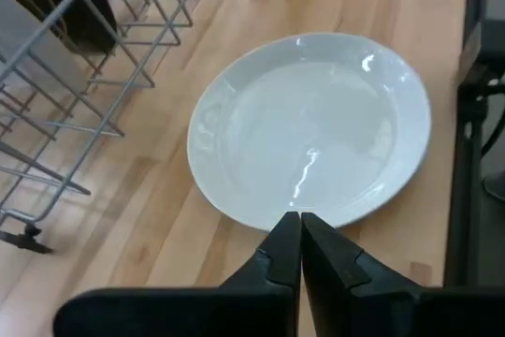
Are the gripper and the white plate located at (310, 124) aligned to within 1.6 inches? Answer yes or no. Yes.
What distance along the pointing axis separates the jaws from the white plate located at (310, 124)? 20.8 centimeters.
